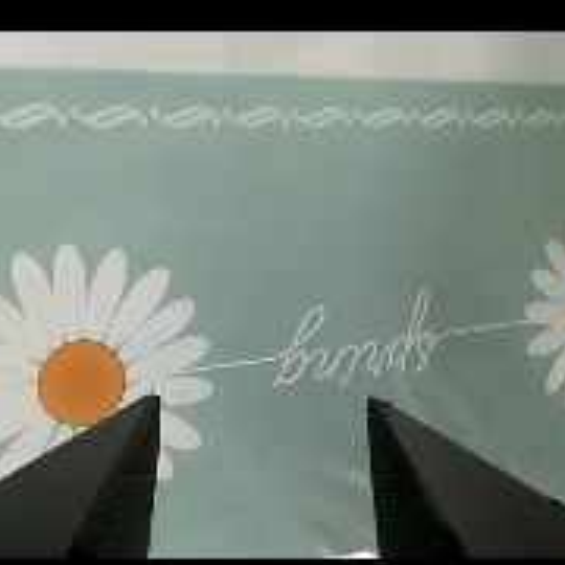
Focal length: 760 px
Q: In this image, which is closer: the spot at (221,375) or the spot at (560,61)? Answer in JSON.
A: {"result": "spot at (221,375)"}
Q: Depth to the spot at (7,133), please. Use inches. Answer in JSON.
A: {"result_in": 12.2}
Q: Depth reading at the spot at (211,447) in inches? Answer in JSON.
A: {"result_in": 13.9}
